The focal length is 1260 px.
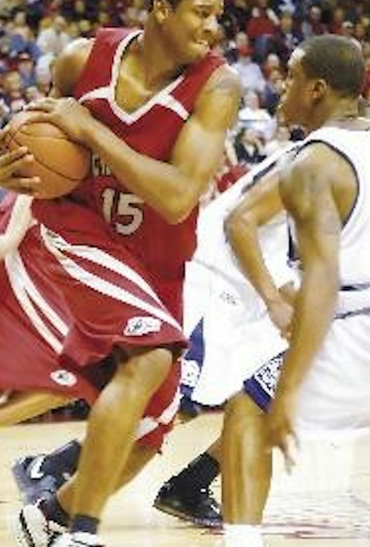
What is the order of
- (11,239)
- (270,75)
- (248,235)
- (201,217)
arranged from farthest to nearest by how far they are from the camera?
(270,75)
(201,217)
(11,239)
(248,235)

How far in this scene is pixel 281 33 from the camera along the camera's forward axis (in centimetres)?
1634

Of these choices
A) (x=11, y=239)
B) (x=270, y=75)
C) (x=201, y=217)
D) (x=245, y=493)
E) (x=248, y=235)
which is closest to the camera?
(x=245, y=493)

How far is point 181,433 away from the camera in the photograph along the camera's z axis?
719 centimetres

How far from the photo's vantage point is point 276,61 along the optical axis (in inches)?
574

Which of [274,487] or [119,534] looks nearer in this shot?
[119,534]

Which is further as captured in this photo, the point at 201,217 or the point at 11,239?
the point at 201,217

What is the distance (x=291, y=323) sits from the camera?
2.94 meters

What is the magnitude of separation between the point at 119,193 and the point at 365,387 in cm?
86

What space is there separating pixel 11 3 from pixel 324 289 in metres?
12.3

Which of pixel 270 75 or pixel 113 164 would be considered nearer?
pixel 113 164

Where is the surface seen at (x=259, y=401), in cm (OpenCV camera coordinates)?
(19, 32, 318)

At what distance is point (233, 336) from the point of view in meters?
5.02

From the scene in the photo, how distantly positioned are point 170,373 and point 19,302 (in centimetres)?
170

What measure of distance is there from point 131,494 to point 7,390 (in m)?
0.68

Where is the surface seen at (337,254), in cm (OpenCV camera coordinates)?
(35, -4, 288)

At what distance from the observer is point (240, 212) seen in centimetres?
402

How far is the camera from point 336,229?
2.89m

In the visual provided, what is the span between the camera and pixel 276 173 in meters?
4.11

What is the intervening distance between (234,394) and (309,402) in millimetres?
226

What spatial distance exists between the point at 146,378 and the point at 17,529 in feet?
3.89

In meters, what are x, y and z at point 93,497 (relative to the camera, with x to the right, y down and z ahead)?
(-0.24, 0.58, 3.26)

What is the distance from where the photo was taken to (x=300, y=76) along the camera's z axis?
327cm
